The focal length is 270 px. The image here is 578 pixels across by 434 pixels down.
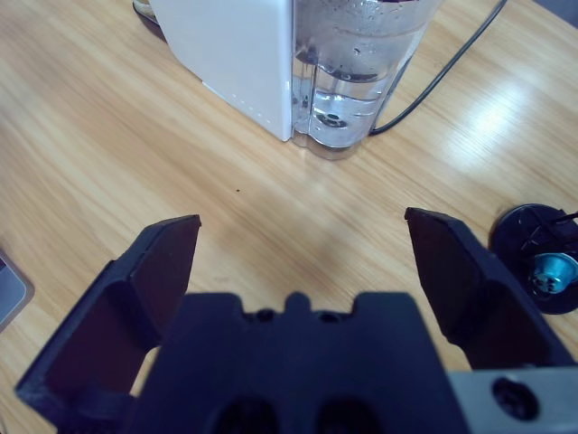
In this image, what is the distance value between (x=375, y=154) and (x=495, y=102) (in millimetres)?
167

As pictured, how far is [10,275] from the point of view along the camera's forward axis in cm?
24.1

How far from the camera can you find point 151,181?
0.278 metres

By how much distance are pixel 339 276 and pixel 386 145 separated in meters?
0.155

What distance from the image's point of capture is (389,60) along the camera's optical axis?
6.90 inches

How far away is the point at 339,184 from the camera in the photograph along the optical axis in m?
0.282

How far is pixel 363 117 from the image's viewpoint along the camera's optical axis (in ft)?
0.767

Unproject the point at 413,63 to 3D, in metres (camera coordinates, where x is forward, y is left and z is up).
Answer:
(0.327, -0.143, 0.203)

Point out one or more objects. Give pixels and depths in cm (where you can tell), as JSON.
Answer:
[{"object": "teal capsule", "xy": [548, 272], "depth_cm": 22.8}, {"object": "black cable", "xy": [437, 79]}]

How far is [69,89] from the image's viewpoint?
30.6 cm

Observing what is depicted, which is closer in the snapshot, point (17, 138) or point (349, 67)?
point (349, 67)

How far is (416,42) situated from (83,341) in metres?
0.231

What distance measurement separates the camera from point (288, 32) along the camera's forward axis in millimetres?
172

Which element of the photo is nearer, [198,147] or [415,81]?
[198,147]

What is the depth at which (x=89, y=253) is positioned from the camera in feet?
0.843

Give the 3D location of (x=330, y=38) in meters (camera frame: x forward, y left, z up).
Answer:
(0.162, -0.021, 0.116)

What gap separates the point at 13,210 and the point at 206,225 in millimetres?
200

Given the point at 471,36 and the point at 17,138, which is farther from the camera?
the point at 471,36
